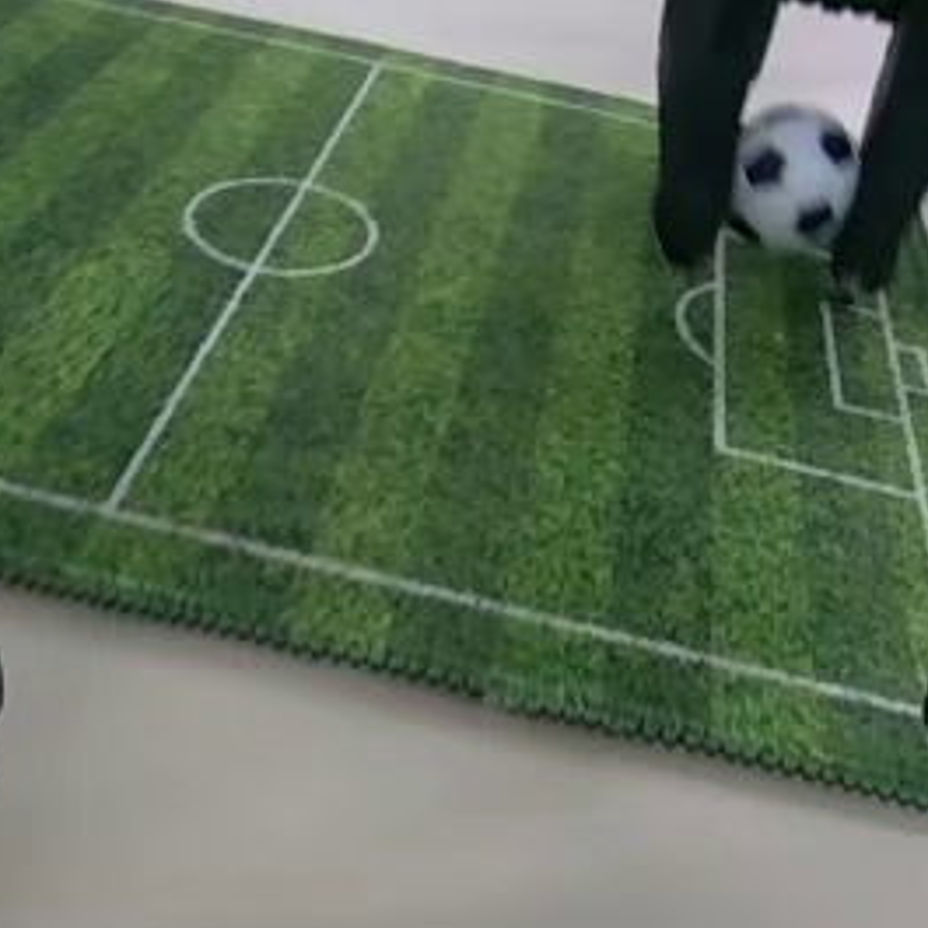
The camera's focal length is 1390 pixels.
Input: Teleop here, how wide is the ball so I can set the jaws? [cm] Tell me briefly.
Output: About 1.9 cm.
Input: Tell me the distance from the viewpoint to the ball. [cm] Answer in a sentence.
Output: I'd estimate 22.6 cm.
